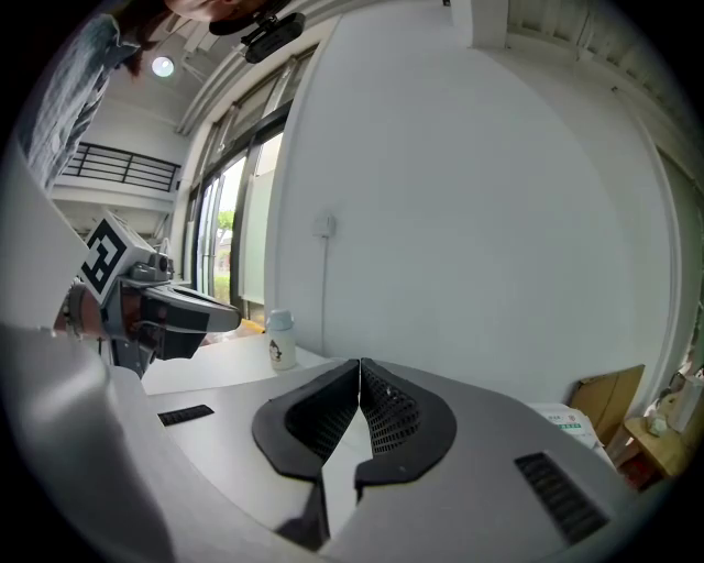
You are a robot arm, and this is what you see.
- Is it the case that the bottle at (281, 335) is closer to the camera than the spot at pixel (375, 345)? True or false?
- true
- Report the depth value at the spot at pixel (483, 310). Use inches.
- about 17.4in
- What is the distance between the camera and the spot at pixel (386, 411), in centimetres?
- about 7.5cm
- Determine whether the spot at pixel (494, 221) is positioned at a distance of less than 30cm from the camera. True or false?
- false
